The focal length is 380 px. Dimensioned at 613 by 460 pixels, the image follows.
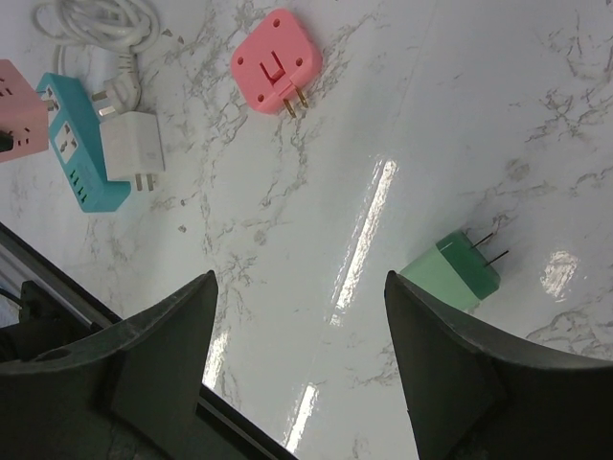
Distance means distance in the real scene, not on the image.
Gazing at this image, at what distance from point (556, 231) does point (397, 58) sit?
0.145 meters

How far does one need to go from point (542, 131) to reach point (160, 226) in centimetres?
33.1

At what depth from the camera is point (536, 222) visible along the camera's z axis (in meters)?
0.217

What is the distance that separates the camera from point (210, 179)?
338 mm

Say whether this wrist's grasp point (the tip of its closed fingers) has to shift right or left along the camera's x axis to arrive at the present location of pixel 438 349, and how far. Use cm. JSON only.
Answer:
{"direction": "right", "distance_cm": 3.4}

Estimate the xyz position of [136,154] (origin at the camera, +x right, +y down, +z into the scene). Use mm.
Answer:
(-153, -69, 339)

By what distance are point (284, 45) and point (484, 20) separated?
0.427ft

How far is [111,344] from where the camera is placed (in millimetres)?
82

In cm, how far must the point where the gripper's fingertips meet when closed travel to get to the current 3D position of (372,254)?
13.0

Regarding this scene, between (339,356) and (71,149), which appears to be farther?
(71,149)

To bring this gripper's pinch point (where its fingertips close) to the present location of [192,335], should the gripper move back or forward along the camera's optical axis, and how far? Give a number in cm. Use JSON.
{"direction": "back", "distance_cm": 3.0}

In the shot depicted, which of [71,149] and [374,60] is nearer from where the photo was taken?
[374,60]

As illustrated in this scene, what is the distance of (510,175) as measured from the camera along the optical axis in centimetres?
22.1

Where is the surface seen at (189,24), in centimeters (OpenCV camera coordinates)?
(-10.3, -18.4, 33.2)

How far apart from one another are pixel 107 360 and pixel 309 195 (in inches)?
8.98

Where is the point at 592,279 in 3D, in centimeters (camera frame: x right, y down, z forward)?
(16.0, 2.7, 20.6)

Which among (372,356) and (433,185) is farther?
(372,356)

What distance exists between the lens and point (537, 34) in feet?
0.681

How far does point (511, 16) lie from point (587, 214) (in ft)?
0.393

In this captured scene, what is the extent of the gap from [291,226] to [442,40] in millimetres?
165

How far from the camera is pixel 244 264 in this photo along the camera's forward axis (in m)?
0.328

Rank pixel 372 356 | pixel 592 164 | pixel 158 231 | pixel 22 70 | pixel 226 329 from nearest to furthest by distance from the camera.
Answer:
pixel 592 164 < pixel 372 356 < pixel 226 329 < pixel 158 231 < pixel 22 70

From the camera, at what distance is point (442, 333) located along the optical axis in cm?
8.7

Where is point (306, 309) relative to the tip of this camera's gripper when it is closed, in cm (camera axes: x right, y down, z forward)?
(0.3, 4.2, 15.3)

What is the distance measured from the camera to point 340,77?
0.267 meters

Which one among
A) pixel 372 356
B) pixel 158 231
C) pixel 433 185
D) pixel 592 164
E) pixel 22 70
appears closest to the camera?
pixel 592 164

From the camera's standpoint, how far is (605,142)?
0.198 metres
